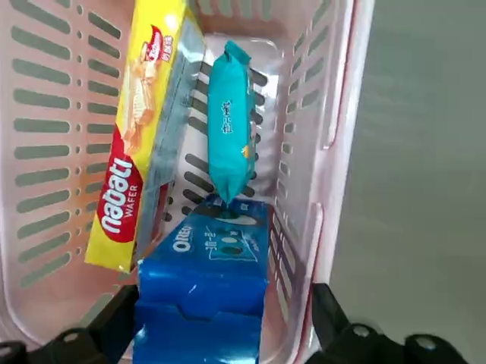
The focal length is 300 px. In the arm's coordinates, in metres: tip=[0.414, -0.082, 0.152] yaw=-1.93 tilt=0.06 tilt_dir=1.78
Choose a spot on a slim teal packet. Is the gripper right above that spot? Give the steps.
Slim teal packet: at (230, 95)
Going straight down, the gripper lands at: (227, 286)
Offset right in the image ~ -0.006 m
Offset up in the image ~ 0.113 m
Image right, in the arm's axes = (cos(yaw), sin(yaw)) = (cos(-1.93), sin(-1.93)) = (-0.352, -0.936)
Image up, in the arm's axes = (-sin(yaw), cos(yaw)) = (0.936, -0.352)
Move = offset right * image right + offset up * image up = -0.006 * (-0.352, -0.936) + 0.113 * (0.936, -0.352) = (0.108, -0.034) m
New position = tip + move = (0.414, -0.082) + (0.108, -0.034) = (0.522, -0.116) m
Distance to move = sqrt(0.108**2 + (-0.034)**2) = 0.113 m
Lined up (within 0.02 m)? 0.113 >= 0.02, so no
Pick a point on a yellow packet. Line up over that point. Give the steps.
Yellow packet: at (130, 189)
Going straight down, the gripper lands at: (227, 286)
Offset right in the image ~ -0.073 m
Offset up in the image ~ 0.043 m
Image right, in the arm's axes = (cos(yaw), sin(yaw)) = (cos(-1.93), sin(-1.93)) = (-0.352, -0.936)
Image up, in the arm's axes = (-sin(yaw), cos(yaw)) = (0.936, -0.352)
Move = offset right * image right + offset up * image up = -0.073 * (-0.352, -0.936) + 0.043 * (0.936, -0.352) = (0.066, 0.053) m
New position = tip + move = (0.414, -0.082) + (0.066, 0.053) = (0.480, -0.029) m
Distance to move = sqrt(0.066**2 + 0.053**2) = 0.085 m
Already lined up (within 0.02 m)? 0.085 >= 0.02, so no
